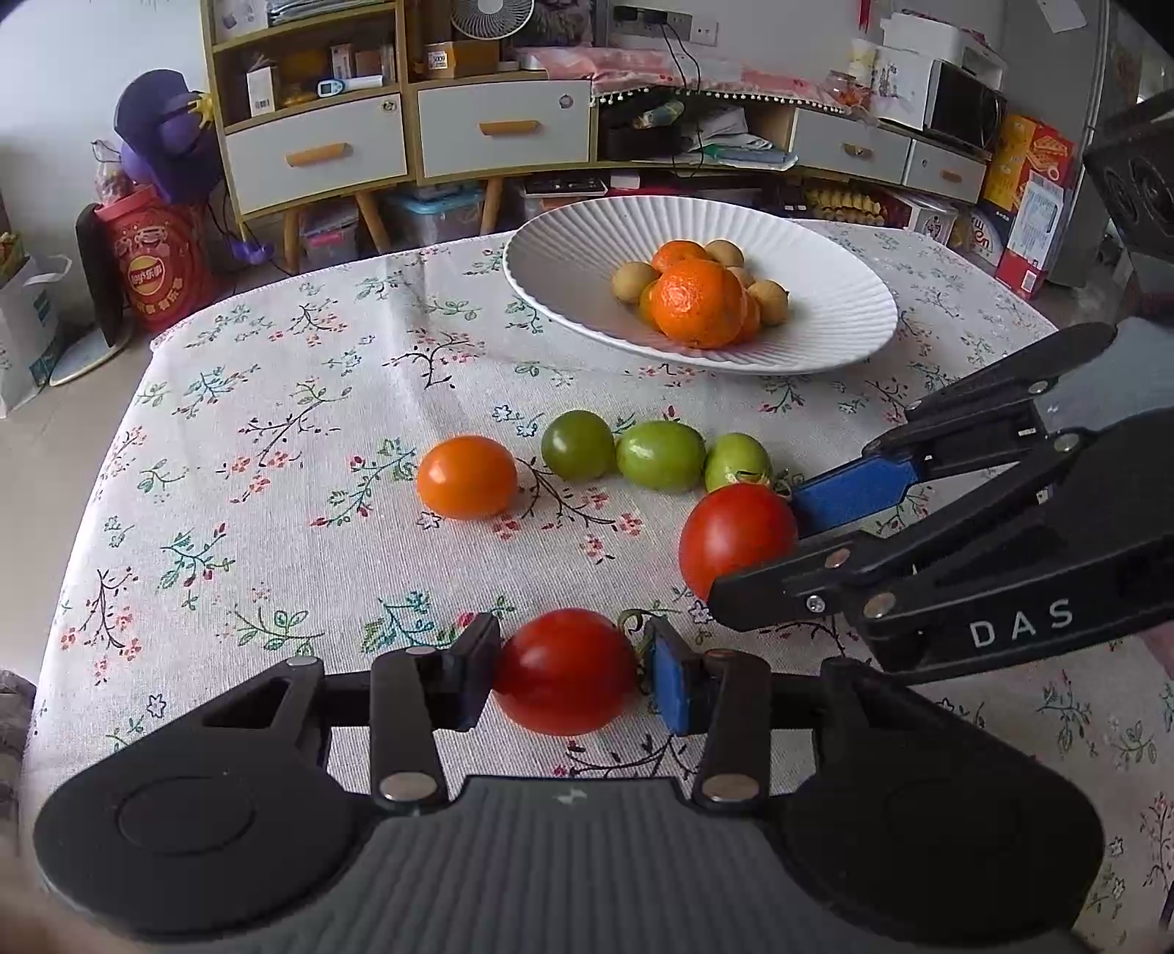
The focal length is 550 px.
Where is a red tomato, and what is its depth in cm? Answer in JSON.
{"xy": [569, 667], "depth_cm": 13.1}
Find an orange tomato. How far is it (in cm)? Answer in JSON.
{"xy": [467, 478], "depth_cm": 18.5}
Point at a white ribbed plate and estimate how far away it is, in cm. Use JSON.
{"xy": [564, 256], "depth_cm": 28.7}
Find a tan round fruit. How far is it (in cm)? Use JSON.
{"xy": [633, 276], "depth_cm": 26.8}
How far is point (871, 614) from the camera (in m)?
0.088
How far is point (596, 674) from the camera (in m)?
0.132
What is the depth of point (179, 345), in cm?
29.2
